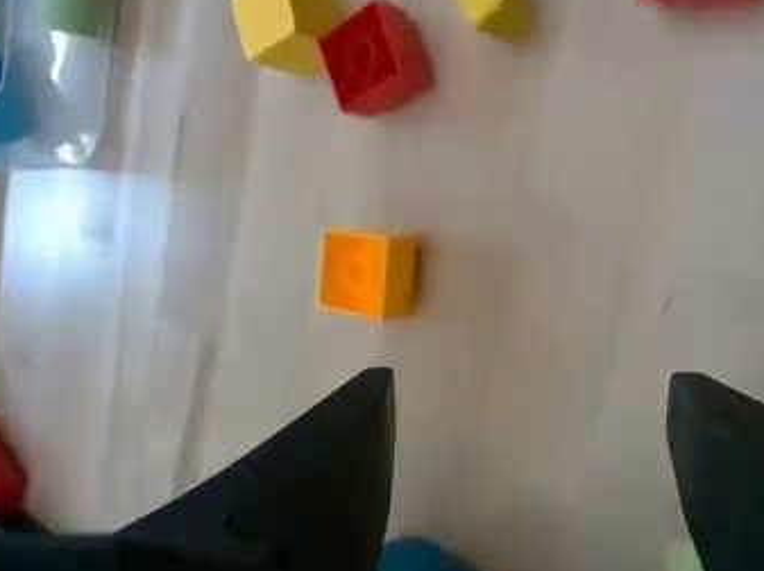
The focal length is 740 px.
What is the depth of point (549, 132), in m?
0.258
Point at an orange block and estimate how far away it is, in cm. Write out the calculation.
Pixel: (368, 270)
Edge pixels: (318, 275), (420, 275)
Span in pixels = 420 - 318 = 102 px
Physical span ~ 4.0 cm
Distance from the camera = focal length * physical span / span in pixels = 740 * 4.0 / 102 = 29.0 cm
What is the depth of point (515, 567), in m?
0.275
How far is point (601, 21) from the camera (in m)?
0.245
